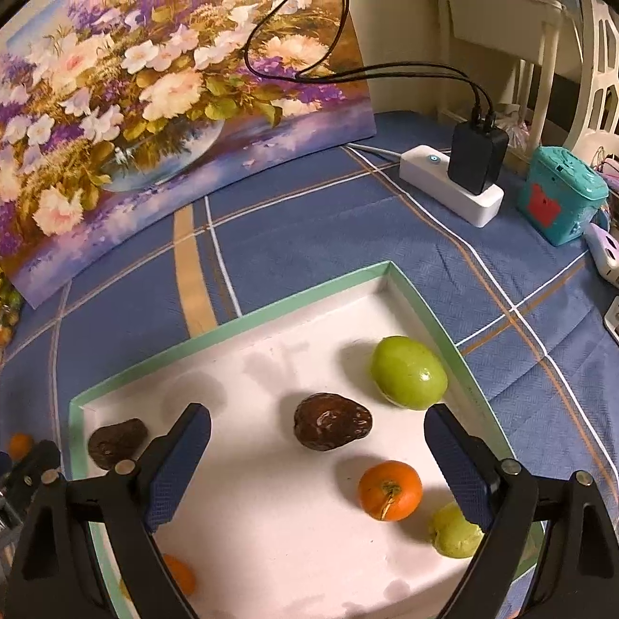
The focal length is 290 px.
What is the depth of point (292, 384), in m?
0.20
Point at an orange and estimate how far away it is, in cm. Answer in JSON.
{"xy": [389, 486], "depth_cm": 13.1}
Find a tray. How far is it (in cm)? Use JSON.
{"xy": [273, 532], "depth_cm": 15.0}
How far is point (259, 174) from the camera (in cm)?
33.3
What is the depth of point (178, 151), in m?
0.27
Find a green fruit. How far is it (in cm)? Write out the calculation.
Location: (407, 373)
Opposite edges: (387, 398), (427, 348)
Apparent size = sqrt((427 - 387)^2 + (398 - 348)^2) = 64 px
True size: about 3.7 cm
Distance from the camera = focal length * true size / apparent size = 290 * 3.7 / 64 = 16.8 cm
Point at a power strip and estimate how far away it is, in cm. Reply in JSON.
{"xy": [424, 166], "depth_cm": 25.9}
